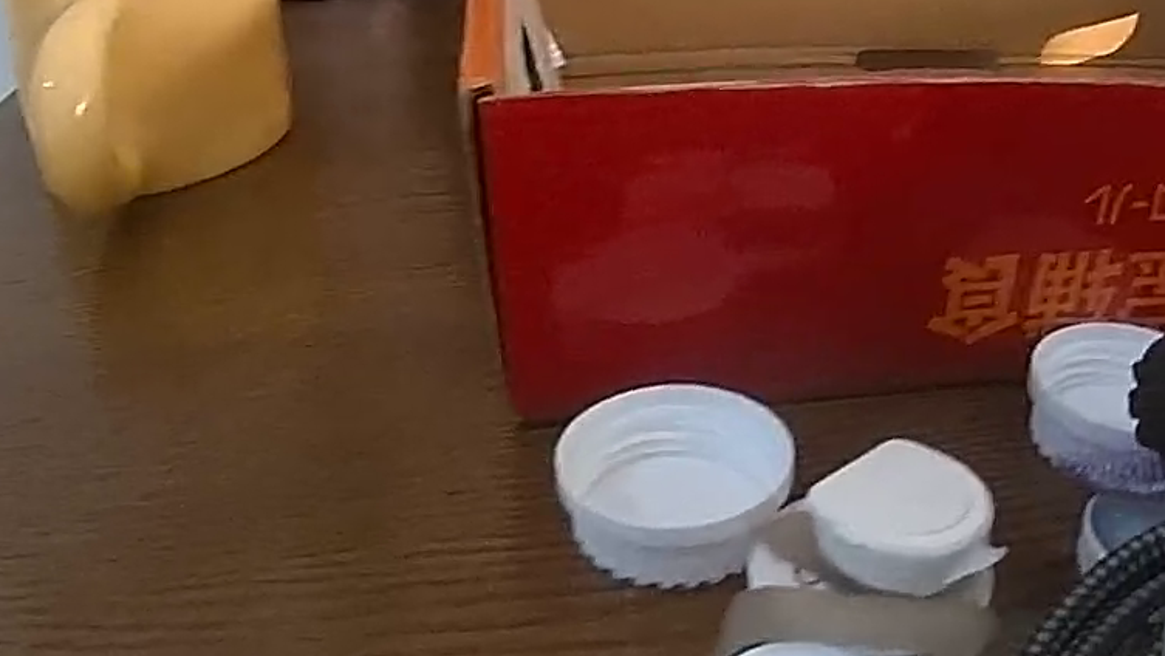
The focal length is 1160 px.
Operator: Suppose a gust pushed the bigger white ribbed cap at (x=673, y=483) leftward in the camera's view. Would that bring it nearer to the white flip-top lid side to side?
(A) no (B) yes
Robot: A
Operator: For a vector drawn from the white flip-top lid to the bigger white ribbed cap at (x=673, y=483) in image coordinates, does its horizontal component point left or right?
(A) left (B) right
Robot: A
